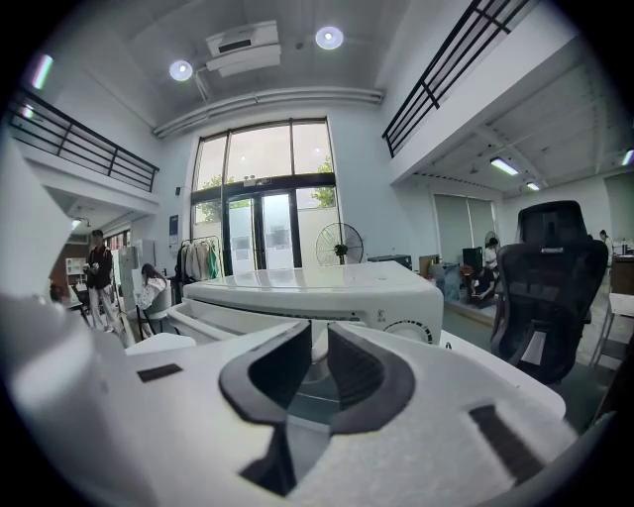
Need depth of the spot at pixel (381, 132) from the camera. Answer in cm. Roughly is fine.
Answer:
291 cm
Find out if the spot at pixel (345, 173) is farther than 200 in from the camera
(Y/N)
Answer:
N
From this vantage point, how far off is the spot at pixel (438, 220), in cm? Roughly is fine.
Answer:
300 cm
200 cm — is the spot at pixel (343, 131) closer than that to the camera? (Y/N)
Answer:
N
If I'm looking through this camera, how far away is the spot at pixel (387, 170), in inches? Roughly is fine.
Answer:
114 in
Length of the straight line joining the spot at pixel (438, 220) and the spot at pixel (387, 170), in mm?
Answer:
1736 mm
